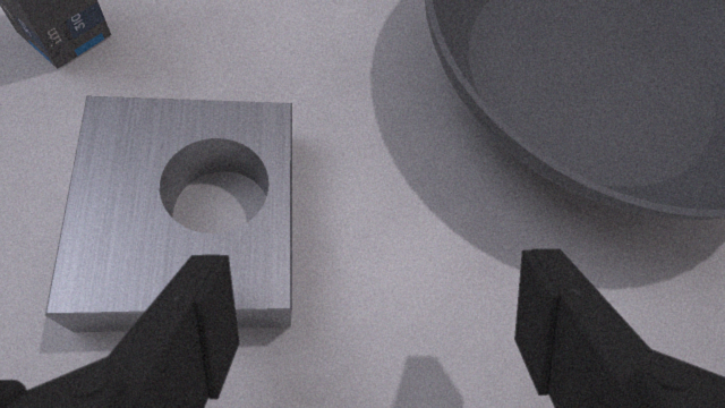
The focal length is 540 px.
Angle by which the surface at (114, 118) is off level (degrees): 0
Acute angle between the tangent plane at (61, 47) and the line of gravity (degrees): 0
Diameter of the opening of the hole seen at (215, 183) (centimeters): 2.9
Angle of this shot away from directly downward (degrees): 26
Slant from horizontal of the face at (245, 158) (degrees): 90
